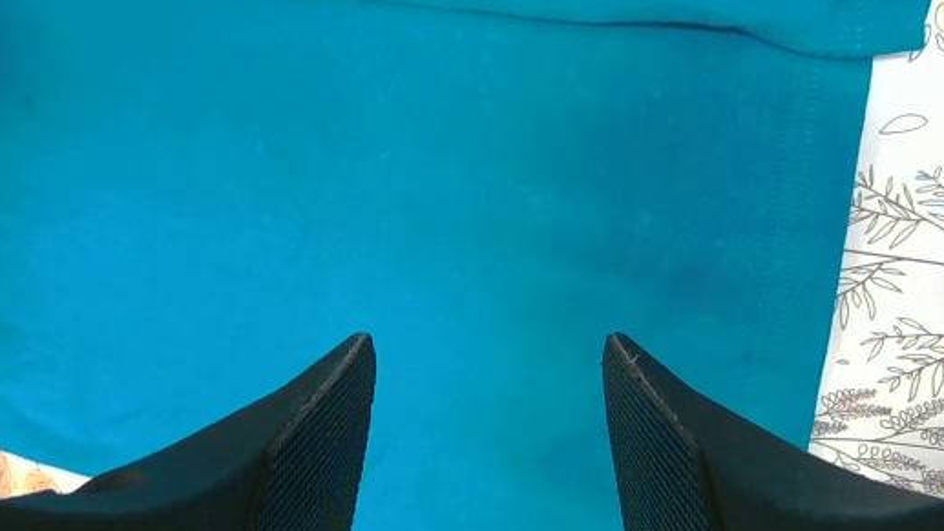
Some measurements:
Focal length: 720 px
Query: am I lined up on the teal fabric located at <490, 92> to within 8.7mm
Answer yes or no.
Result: no
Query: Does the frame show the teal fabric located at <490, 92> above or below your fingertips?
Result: above
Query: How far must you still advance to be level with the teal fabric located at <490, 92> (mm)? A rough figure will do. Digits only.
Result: 112
